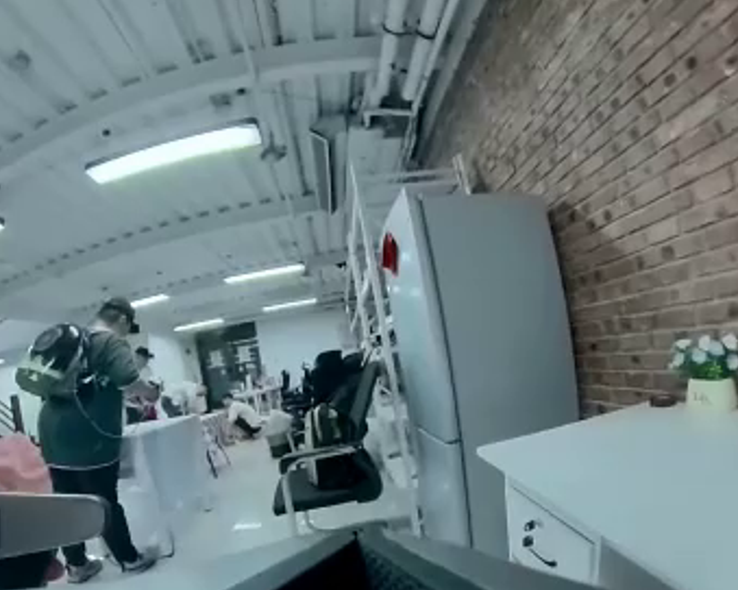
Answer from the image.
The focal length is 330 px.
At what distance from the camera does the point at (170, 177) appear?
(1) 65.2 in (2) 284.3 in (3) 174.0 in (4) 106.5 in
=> (4)
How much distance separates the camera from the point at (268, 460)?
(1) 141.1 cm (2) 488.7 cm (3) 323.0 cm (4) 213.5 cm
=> (3)
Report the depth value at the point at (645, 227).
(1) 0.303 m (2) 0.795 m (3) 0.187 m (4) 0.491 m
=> (2)
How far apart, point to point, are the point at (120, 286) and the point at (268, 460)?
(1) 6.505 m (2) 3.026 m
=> (2)
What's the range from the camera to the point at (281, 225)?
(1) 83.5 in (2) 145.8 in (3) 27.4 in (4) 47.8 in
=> (2)
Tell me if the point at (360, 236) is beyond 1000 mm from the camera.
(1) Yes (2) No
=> (1)
